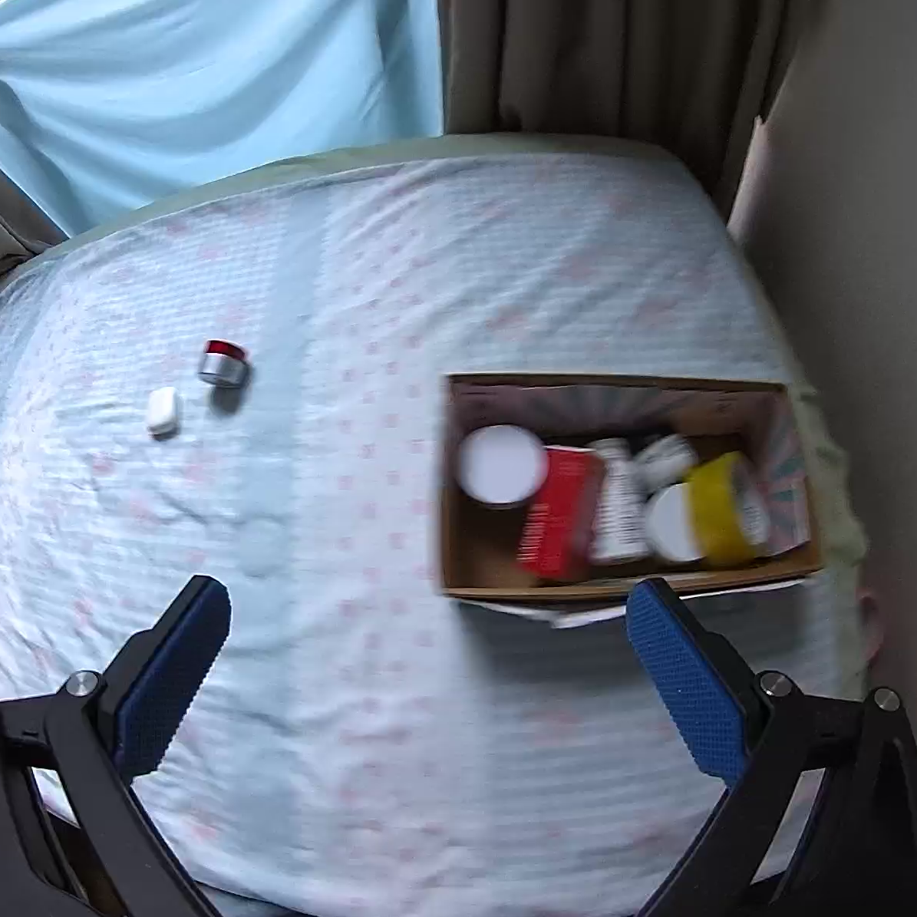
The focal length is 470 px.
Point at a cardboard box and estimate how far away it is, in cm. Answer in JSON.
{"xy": [575, 410], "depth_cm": 39.6}
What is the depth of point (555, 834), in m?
0.293
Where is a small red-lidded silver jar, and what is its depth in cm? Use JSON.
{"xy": [222, 365], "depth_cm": 48.5}
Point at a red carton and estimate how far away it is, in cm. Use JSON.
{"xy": [554, 549], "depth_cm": 35.2}
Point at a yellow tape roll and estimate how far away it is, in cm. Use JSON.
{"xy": [712, 483], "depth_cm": 32.8}
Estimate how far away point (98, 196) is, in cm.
87.2
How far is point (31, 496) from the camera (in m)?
0.497
